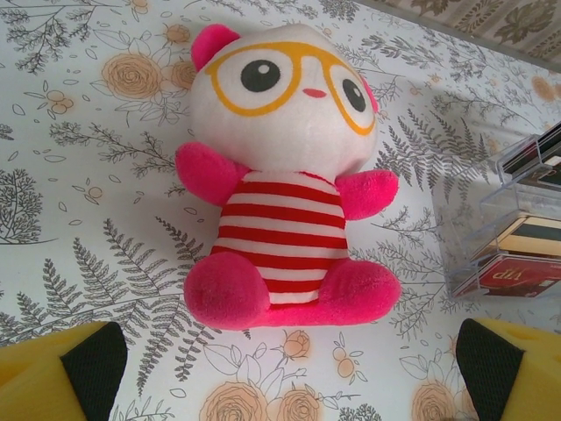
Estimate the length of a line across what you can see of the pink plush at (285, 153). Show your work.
True size ≈ 17.6 cm
Edge pixels: (280, 28), (293, 325)
Apparent size = √((293 − 280)² + (325 − 28)²) = 297 px
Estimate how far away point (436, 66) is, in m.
0.381
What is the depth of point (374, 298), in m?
0.168
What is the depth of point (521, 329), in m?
0.082
